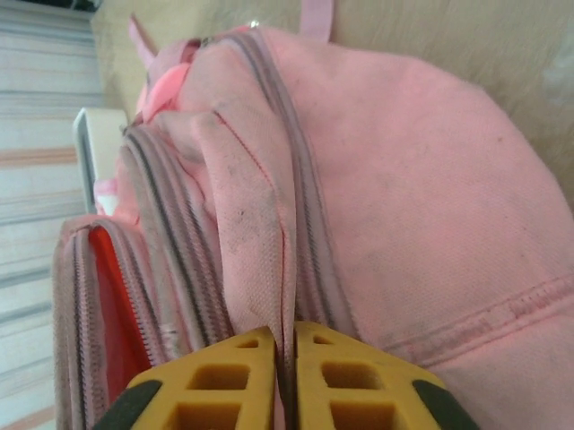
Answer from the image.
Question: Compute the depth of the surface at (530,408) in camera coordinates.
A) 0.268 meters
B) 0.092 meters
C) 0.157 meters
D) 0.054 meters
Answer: B)

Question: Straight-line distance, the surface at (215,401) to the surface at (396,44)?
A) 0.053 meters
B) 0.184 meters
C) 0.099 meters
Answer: B)

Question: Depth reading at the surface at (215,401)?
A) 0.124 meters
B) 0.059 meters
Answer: B)

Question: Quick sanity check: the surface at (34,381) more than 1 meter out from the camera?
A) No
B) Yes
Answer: A)

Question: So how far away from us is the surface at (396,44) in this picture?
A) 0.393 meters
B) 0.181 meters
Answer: B)

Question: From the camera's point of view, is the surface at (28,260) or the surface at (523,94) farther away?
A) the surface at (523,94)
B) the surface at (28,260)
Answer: B)

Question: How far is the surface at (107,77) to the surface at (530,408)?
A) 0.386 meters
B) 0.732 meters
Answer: B)

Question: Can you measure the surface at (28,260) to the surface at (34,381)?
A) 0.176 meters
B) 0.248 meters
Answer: B)

